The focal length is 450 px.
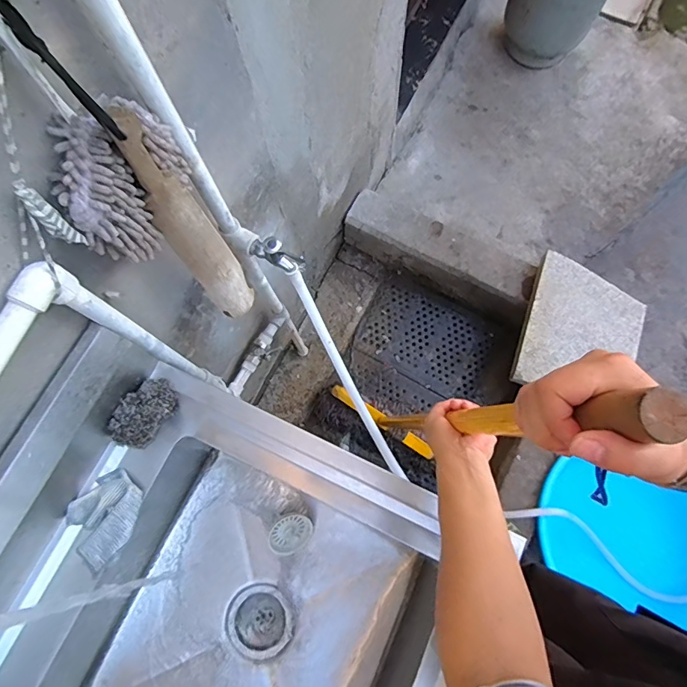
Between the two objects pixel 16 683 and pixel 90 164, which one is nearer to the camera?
pixel 90 164

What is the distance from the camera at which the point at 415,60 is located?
1552mm

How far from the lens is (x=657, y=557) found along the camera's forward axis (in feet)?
3.92

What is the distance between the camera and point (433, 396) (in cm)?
143.5

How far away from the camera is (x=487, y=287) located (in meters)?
1.35

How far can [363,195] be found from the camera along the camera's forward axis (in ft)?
4.59

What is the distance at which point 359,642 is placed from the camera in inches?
28.07

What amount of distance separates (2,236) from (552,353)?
1218 mm

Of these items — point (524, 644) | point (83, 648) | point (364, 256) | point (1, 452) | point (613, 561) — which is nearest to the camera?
point (524, 644)

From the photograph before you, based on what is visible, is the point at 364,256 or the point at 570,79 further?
the point at 570,79

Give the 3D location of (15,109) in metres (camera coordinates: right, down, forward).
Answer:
(-0.267, -0.190, 0.367)

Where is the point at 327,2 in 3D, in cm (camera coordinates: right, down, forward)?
(-2.7, -55.8, 74.0)

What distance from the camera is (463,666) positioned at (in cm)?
33.2

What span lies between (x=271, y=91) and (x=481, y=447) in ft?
2.01

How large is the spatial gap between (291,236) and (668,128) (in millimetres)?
1578

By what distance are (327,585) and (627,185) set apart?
167.6cm

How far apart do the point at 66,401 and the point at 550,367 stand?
112.8 cm

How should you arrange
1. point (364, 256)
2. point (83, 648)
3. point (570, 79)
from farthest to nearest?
1. point (570, 79)
2. point (364, 256)
3. point (83, 648)

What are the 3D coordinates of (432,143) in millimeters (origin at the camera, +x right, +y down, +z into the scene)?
(323, -727, 1643)

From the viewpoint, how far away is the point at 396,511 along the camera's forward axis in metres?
0.59

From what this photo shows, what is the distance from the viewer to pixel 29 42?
0.32 m

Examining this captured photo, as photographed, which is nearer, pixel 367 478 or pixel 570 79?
pixel 367 478

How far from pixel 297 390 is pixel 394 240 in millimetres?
551
